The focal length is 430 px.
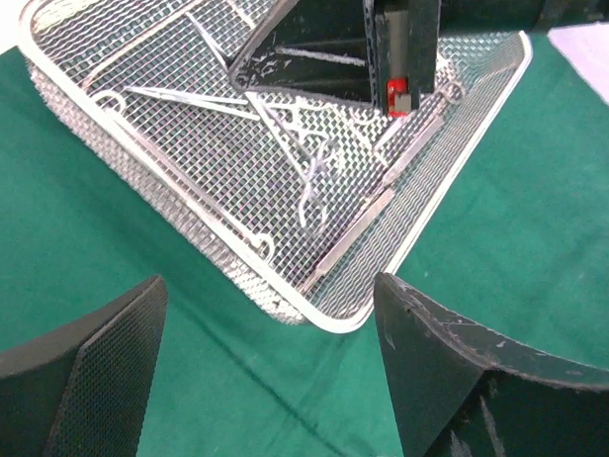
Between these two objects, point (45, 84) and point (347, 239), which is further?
point (347, 239)

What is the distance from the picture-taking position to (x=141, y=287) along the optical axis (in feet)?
0.406

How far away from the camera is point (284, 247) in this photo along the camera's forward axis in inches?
12.17

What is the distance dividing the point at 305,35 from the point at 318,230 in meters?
0.158

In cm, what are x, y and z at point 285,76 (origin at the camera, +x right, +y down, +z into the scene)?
(-1.0, -7.7, 21.8)

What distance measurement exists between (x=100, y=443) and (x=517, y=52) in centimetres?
45.0

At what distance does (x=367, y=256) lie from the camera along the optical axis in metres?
0.310

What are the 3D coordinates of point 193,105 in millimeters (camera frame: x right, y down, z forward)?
(-81, -89, 304)

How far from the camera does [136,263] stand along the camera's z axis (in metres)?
0.263

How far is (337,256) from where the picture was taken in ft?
1.062

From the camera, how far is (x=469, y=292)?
385 mm

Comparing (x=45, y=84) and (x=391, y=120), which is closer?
(x=45, y=84)

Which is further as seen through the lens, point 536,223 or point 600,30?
point 600,30

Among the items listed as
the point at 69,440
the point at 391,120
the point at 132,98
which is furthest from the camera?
the point at 391,120

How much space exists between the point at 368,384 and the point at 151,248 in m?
0.183

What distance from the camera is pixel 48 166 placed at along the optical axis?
0.253 metres

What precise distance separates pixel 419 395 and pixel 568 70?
1.942 feet

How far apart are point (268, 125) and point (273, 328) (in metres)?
0.153

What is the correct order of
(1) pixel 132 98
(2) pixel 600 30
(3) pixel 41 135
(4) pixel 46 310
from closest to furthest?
(4) pixel 46 310, (3) pixel 41 135, (1) pixel 132 98, (2) pixel 600 30

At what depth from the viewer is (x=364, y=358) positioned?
0.319 m

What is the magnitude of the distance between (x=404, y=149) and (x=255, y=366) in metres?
0.228

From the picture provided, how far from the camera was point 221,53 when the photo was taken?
330 mm

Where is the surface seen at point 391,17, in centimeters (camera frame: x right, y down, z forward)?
(3.2, -7.8, 16.1)
